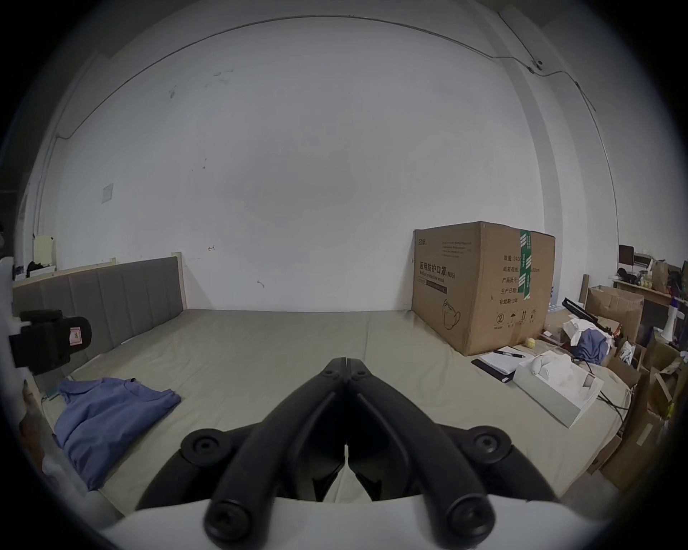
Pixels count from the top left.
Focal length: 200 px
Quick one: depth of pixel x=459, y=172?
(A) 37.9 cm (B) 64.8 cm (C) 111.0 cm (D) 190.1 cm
C
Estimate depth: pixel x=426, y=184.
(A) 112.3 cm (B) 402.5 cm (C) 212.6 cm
A
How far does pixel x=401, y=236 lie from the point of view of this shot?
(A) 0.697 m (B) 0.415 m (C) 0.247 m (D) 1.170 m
D
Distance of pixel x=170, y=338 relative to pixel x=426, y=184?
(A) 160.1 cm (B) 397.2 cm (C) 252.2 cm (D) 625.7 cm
A
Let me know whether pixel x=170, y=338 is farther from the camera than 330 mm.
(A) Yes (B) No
A
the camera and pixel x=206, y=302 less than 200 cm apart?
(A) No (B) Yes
B
